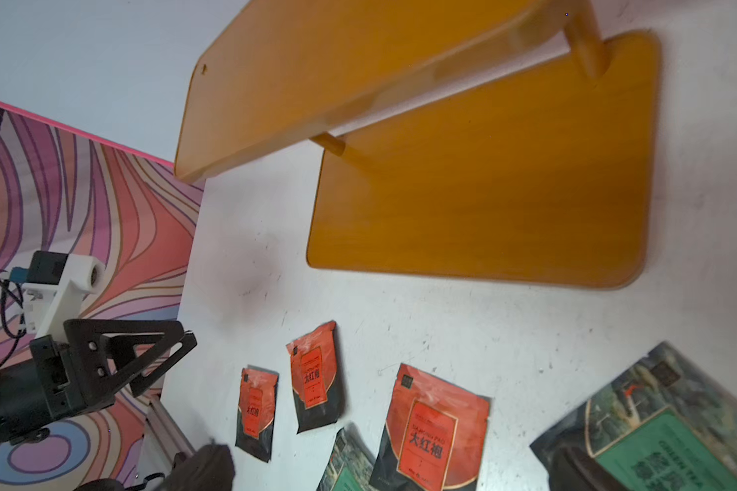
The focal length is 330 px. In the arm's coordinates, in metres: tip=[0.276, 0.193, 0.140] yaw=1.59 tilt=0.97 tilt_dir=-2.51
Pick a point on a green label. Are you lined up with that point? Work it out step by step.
Green label: pixel (665, 465)
Where the gripper would land if lowered straight down: (544, 423)
Error right in the image ≈ 0.054 m
Error up in the image ≈ -0.012 m
Image right, in the arm's axes = (cos(yaw), sin(yaw)) = (cos(1.59), sin(1.59)) = (-0.019, 1.000)
Image up, in the arm's axes = (-sin(yaw), cos(yaw)) = (-1.000, -0.019)
Move = error right × image right + error up × image up = 0.054 × (-0.019, 1.000) + (-0.012) × (-1.000, -0.019) = (0.011, 0.054) m
Goal = tip + move = (0.276, 0.193) + (0.011, 0.054) = (0.287, 0.247) m
Distance to move = √(0.011² + 0.054²) = 0.055 m
Lined up (within 0.02 m)? 0.055 ≥ 0.02, so no
